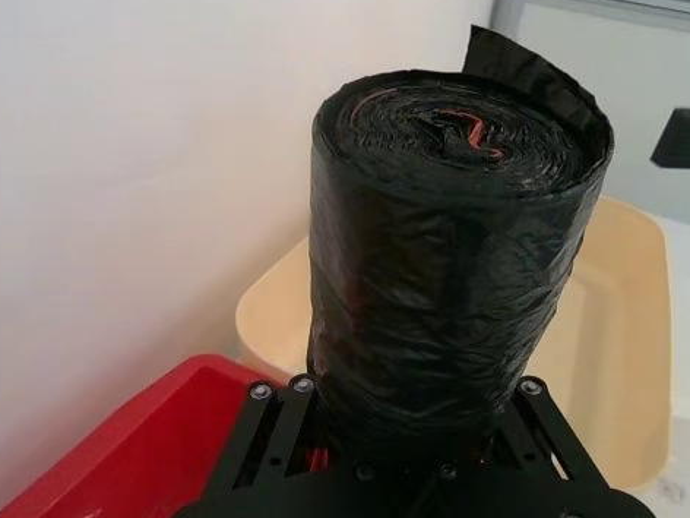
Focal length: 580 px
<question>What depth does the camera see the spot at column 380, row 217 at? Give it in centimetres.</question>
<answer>8.8</answer>
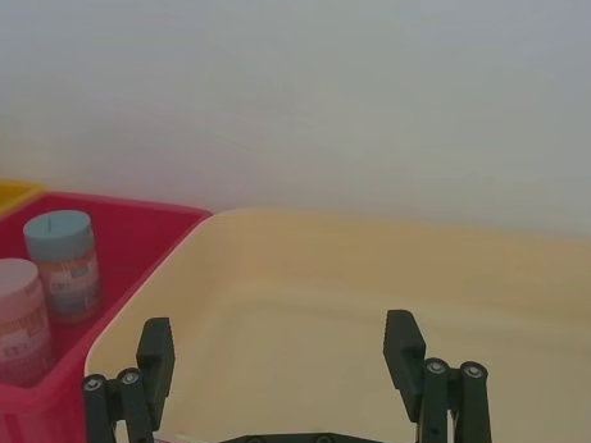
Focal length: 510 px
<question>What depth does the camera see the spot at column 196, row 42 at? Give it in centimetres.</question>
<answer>41.8</answer>
